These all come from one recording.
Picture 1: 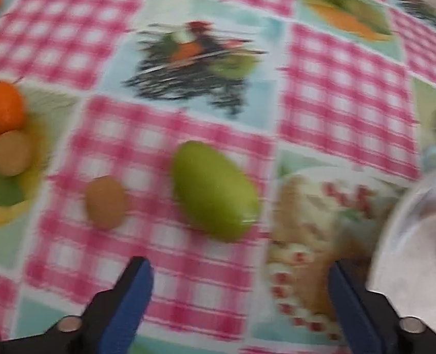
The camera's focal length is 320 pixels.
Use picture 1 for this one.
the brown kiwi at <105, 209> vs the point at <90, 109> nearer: brown kiwi at <105, 209>
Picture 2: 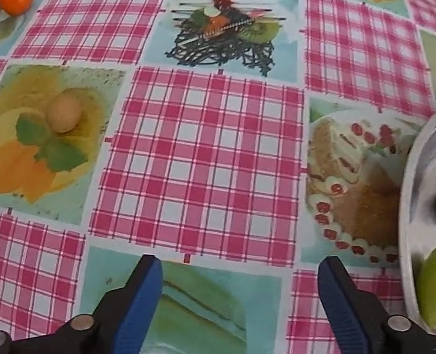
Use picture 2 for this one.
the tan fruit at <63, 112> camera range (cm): 17.8
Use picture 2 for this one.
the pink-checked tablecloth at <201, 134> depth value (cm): 20.0
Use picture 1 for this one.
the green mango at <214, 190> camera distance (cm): 14.6
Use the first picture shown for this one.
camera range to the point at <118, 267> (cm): 15.4
